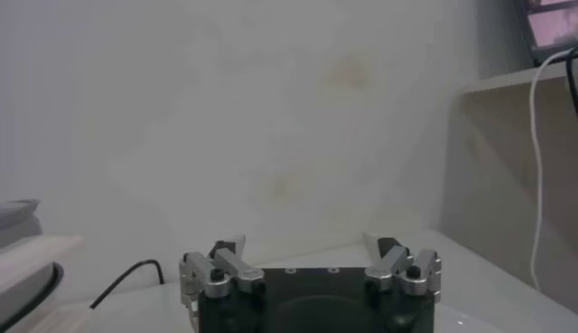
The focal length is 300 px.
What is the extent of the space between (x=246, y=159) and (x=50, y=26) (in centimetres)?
37.9

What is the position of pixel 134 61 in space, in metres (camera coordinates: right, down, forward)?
(-0.266, -0.181, 0.500)

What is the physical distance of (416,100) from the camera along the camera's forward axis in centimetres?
57.0

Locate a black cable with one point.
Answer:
[121,277]

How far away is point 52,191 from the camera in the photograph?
1.682ft

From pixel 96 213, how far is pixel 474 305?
23.35 inches

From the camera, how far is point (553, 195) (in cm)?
55.6

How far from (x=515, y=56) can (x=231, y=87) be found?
54.9 cm

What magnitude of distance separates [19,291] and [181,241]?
0.332 m

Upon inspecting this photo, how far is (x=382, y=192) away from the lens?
1.919 ft

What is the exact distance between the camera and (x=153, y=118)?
0.515m

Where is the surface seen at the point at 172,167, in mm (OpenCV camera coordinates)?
(-213, -4, 529)

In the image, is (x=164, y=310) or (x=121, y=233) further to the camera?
(x=121, y=233)

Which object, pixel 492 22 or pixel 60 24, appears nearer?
pixel 60 24

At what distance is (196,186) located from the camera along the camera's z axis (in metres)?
0.539

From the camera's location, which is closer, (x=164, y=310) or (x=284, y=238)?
(x=164, y=310)

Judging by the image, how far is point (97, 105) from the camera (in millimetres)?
505

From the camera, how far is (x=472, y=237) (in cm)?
62.0
